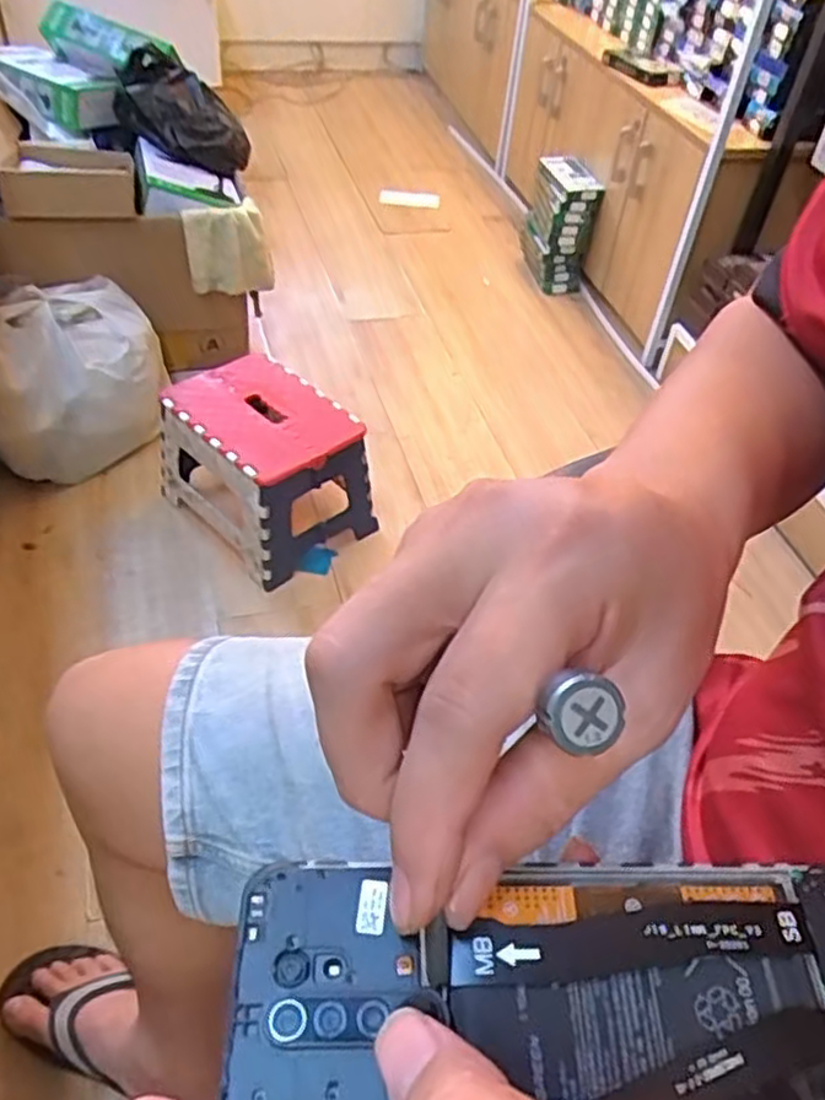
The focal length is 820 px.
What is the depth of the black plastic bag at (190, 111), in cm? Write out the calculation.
Edges: (118, 73), (249, 161)
True span ≈ 30.9 cm
Apparent span = sqrt((249 - 118)^2 + (161 - 73)^2) = 158 px
Depth = focal length * true span / apparent span = 820 * 30.9 / 158 = 160.4 cm
